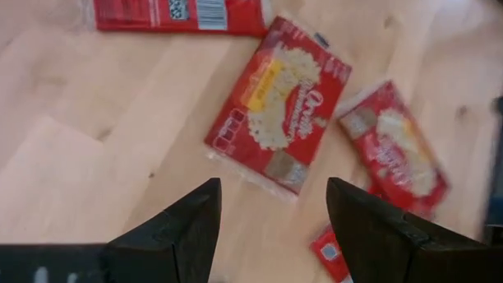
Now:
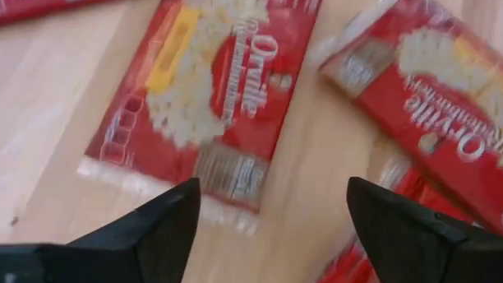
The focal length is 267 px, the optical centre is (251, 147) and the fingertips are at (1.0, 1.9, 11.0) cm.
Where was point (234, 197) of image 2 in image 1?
[287, 184]
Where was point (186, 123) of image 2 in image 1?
[268, 136]
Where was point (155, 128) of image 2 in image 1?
[250, 135]
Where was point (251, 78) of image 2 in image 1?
[303, 116]
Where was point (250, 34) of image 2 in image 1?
[308, 88]
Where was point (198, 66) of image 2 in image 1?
[278, 101]
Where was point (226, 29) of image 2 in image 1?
[295, 81]
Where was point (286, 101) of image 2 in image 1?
[320, 135]
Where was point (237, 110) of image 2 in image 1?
[295, 134]
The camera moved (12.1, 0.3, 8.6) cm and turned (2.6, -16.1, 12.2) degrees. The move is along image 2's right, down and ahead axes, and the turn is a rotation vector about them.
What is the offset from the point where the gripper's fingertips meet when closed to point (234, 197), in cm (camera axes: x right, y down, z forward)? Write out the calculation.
Same point in image 1: (287, 184)
Lens distortion: small
With the camera's turn undone = (287, 184) rotated by (-2.6, 16.1, -12.2) degrees = (378, 182)
Parallax in x = 378 - 234 = 144 px
Pixels from centre = 378 - 251 = 127 px
Depth = (focal length * move right - pixels from centre * move ahead) / parallax = (267 * 12.1 - 127 * 8.6) / 144 = (3230.7 - 1092.2) / 144 = 2138.5 / 144 = 14.9 cm
Right of the camera = (x - centre x) * depth / focal length = (234 - 251) * 14.9 / 267 = -0.9 cm
Down from the camera = (y - centre y) * depth / focal length = (197 - 147) * 14.9 / 267 = 2.8 cm
Offset = (right, down, depth) - fingertips = (-0.9, 2.8, 14.9) - (1.0, 1.9, 11.0) = (-1.9, 0.9, 3.9) cm
Would the fingertips close on that exact spot? no
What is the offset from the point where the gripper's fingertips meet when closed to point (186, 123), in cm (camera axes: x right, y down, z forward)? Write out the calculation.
Same point in image 1: (268, 136)
Lens distortion: small
With the camera's turn undone = (268, 136) rotated by (-2.6, 16.1, -12.2) degrees = (345, 136)
Parallax in x = 345 - 186 = 159 px
Pixels from centre = 345 - 251 = 94 px
Depth = (focal length * move right - pixels from centre * move ahead) / parallax = (267 * 12.1 - 94 * 8.6) / 159 = (3230.7 - 808.4) / 159 = 2422.3 / 159 = 15.2 cm
Right of the camera = (x - centre x) * depth / focal length = (186 - 251) * 15.2 / 267 = -3.7 cm
Down from the camera = (y - centre y) * depth / focal length = (123 - 147) * 15.2 / 267 = -1.4 cm
Offset = (right, down, depth) - fingertips = (-3.7, -1.4, 15.2) - (1.0, 1.9, 11.0) = (-4.7, -3.3, 4.2) cm
Would the fingertips close on that exact spot? no
